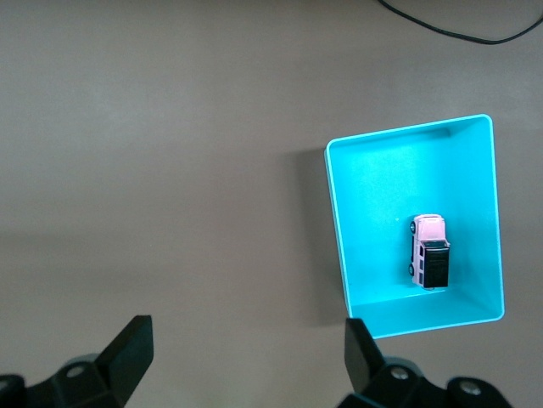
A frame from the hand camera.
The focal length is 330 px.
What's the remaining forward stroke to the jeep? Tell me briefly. About 349 mm along the axis.
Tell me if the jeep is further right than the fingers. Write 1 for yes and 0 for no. 1
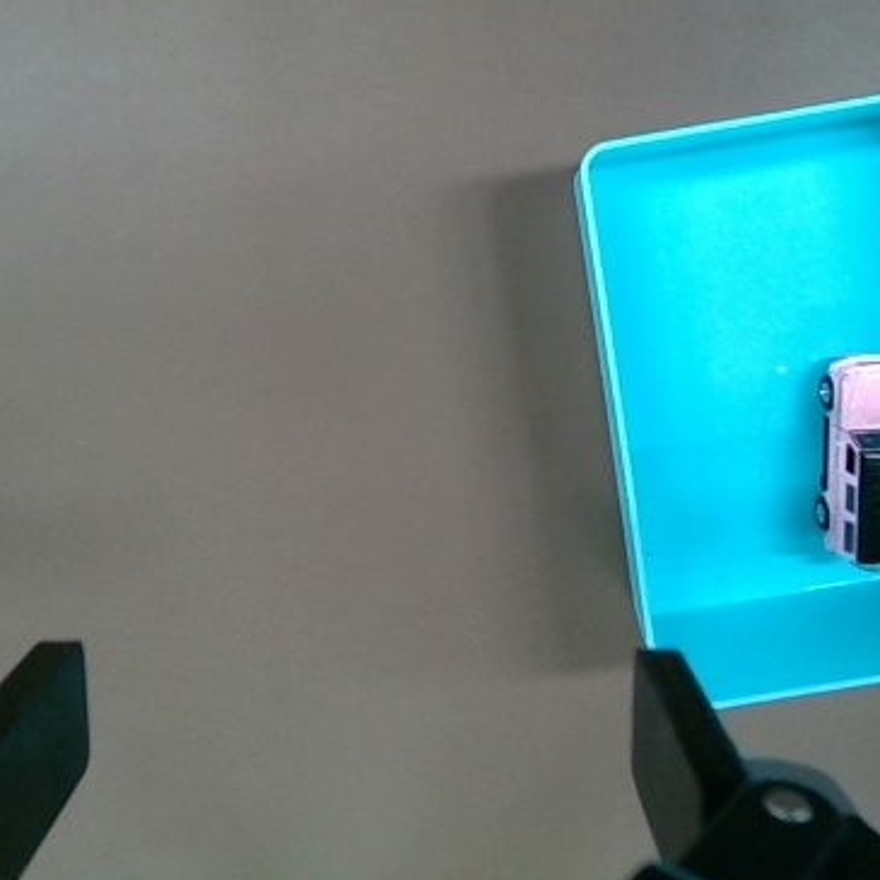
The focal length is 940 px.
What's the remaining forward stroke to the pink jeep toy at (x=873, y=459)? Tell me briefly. About 348 mm along the axis.
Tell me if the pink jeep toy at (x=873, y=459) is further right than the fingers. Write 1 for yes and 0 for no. 1
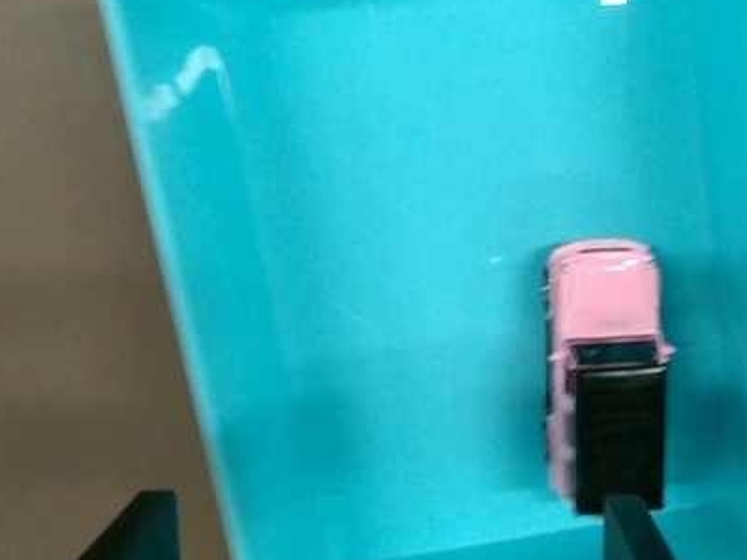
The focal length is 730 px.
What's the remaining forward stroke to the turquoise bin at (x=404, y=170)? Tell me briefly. About 157 mm along the axis.
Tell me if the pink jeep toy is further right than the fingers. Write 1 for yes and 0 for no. 1
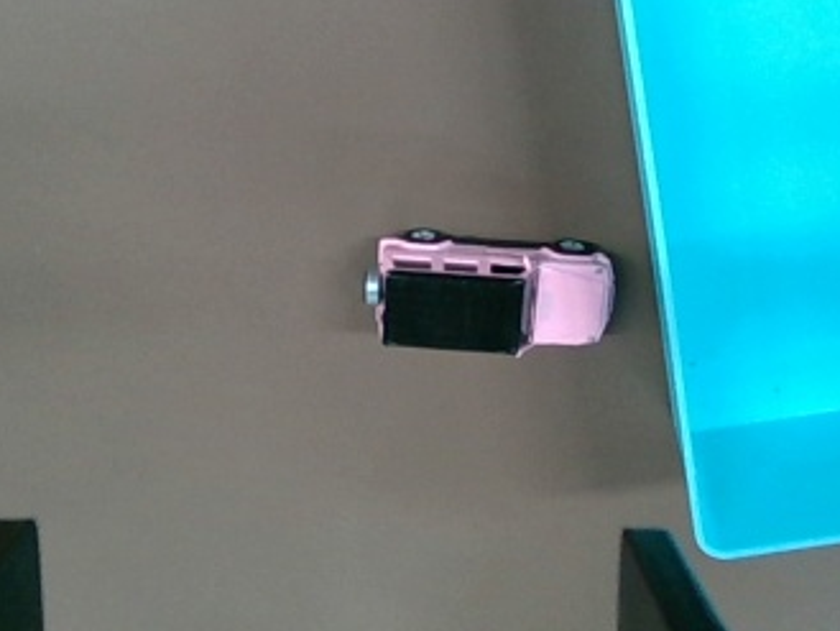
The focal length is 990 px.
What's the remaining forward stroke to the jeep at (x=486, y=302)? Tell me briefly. About 329 mm along the axis.
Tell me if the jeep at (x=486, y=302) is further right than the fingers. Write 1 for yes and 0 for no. 1
